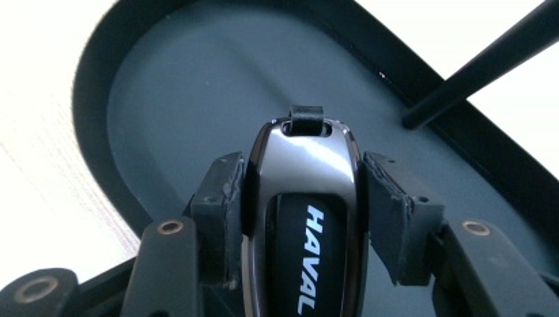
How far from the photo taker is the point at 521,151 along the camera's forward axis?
0.139 m

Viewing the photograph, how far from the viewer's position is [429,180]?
0.535ft

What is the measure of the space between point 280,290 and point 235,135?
9.7 cm

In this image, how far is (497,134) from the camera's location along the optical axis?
0.142m

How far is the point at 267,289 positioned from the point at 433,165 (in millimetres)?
123

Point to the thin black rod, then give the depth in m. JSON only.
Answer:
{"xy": [480, 63], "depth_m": 0.110}

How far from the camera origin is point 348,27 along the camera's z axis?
0.170 metres

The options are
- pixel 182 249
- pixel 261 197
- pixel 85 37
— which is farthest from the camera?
pixel 85 37

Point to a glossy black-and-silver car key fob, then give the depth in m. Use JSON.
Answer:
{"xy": [303, 200], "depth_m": 0.088}

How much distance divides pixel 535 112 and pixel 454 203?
0.079m

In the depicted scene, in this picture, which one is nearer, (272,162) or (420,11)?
(272,162)

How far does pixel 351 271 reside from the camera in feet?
0.288

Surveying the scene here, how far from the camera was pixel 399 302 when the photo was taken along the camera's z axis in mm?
148

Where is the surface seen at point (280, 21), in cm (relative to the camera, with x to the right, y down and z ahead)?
(0.1, -8.5, 18.2)

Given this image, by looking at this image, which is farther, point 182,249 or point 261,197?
point 261,197

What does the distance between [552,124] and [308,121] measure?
17.1cm

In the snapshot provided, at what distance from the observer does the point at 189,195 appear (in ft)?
0.518

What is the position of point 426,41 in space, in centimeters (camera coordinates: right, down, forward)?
(9.2, -7.3, 18.4)

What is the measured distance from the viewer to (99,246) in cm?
15.1
